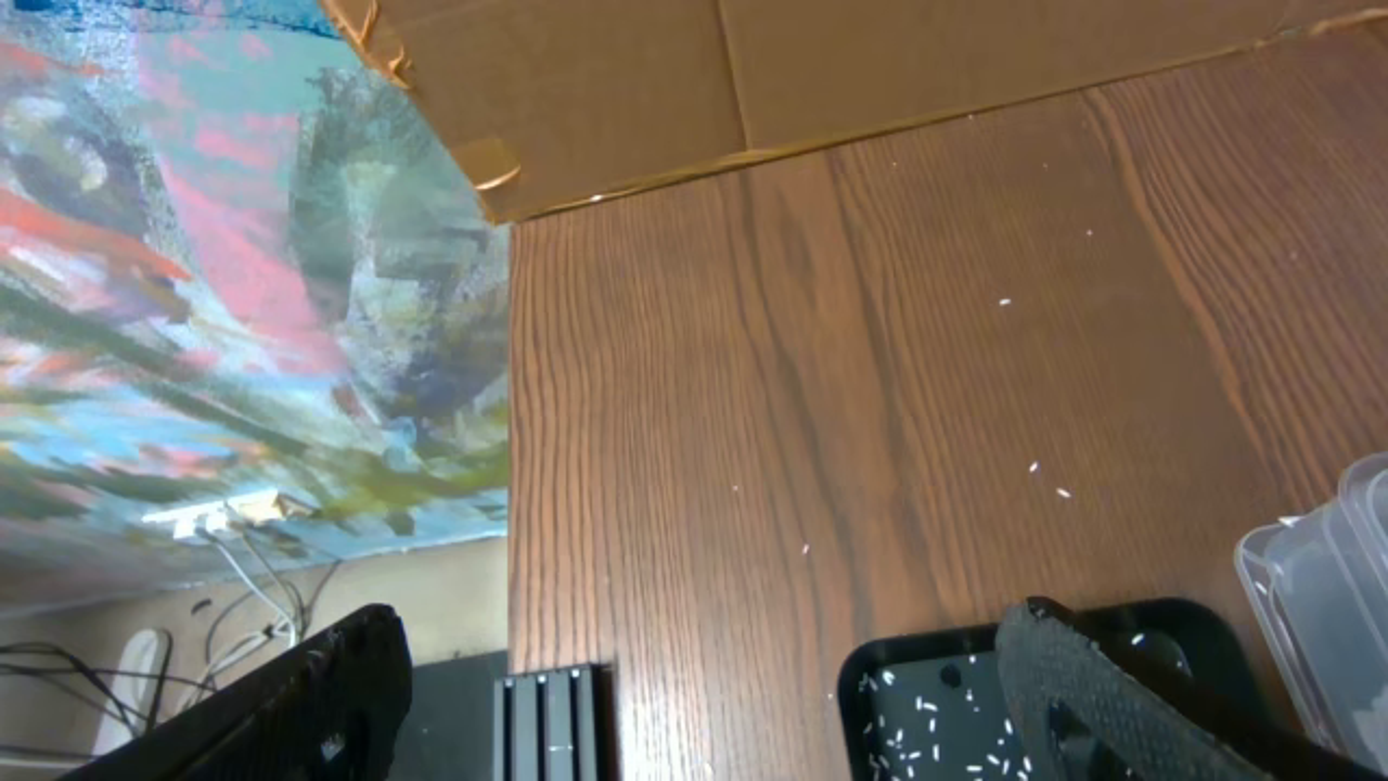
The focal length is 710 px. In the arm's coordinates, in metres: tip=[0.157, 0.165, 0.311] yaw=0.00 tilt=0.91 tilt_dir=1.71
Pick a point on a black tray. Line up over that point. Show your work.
Black tray: pixel (927, 725)
Where the gripper would land: (798, 706)
Error right in the picture ≈ 0.066 m
Error up in the picture ≈ -0.009 m
Picture right, in the arm's axes = (cos(yaw), sin(yaw)) = (cos(0.00), sin(0.00)) = (1.000, 0.000)
Picture up, in the arm's axes = (-sin(yaw), cos(yaw)) = (0.000, 1.000)
Move = error right × picture right + error up × picture up = 0.066 × (1.000, 0.000) + (-0.009) × (0.000, 1.000) = (0.066, -0.009) m
New position = tip + move = (0.157, 0.165) + (0.066, -0.009) = (0.223, 0.156) m
Length of the move = √(0.066² + (-0.009)²) = 0.067 m
Lined up before moving (within 0.02 m)? 0.067 ≥ 0.02, so no
